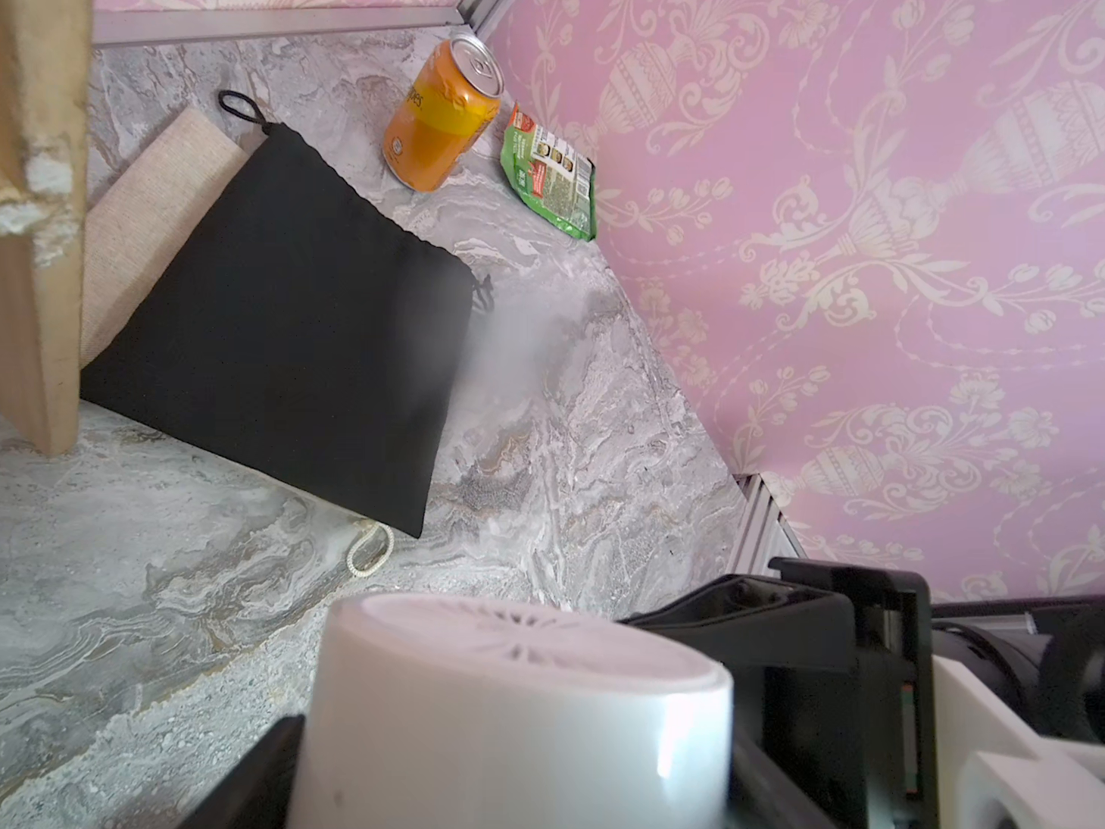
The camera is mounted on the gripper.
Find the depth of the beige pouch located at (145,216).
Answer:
Along the camera's viewing axis, the beige pouch located at (145,216) is 32.8 centimetres out.
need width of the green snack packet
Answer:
To fit around the green snack packet, the fingers should spread 13.5 centimetres.
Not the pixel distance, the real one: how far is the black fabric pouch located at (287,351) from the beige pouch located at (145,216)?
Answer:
The vector from the black fabric pouch located at (287,351) to the beige pouch located at (145,216) has a length of 11.6 centimetres.
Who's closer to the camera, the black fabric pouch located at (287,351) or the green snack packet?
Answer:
From the camera's viewpoint, the closer of the black fabric pouch located at (287,351) and the green snack packet is the black fabric pouch.
